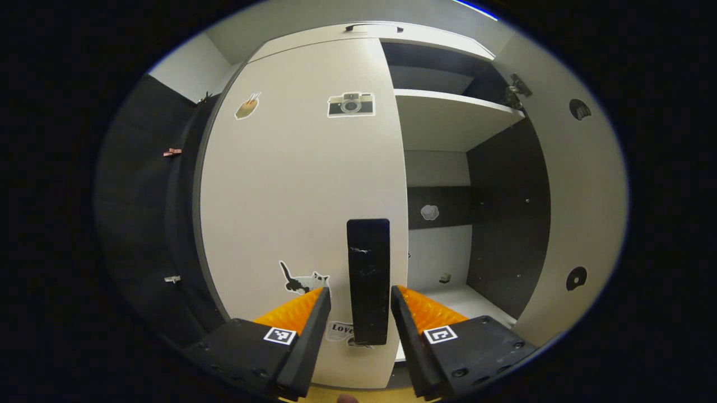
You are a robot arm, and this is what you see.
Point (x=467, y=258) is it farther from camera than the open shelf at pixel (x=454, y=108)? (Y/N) Y.
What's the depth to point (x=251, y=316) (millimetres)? Roughly 166 millimetres.
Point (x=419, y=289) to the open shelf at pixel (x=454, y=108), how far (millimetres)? Close to 505 millimetres.
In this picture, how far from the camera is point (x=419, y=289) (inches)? Point (x=419, y=289) sits about 17.4 inches away.
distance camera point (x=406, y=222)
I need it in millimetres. Its depth is about 155 millimetres.
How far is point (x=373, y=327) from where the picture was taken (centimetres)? Looks like 11.9 centimetres.
